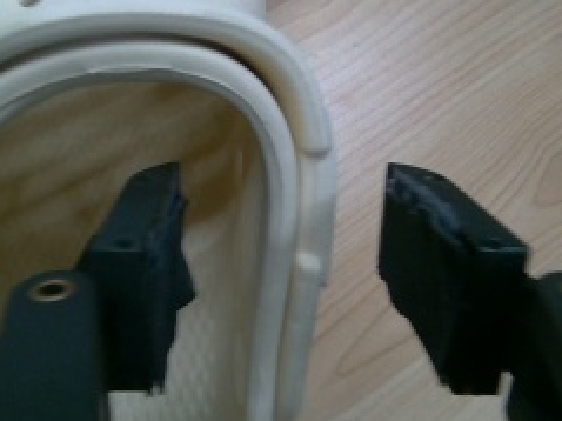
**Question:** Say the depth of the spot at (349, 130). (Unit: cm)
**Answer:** 20.0 cm

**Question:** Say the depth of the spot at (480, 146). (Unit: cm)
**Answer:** 21.4 cm

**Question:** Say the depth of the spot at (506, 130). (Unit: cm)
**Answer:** 22.0 cm

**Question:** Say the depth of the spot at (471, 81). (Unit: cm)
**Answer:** 22.4 cm

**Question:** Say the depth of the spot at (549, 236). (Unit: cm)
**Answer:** 20.9 cm

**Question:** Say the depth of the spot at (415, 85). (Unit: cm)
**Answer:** 21.5 cm

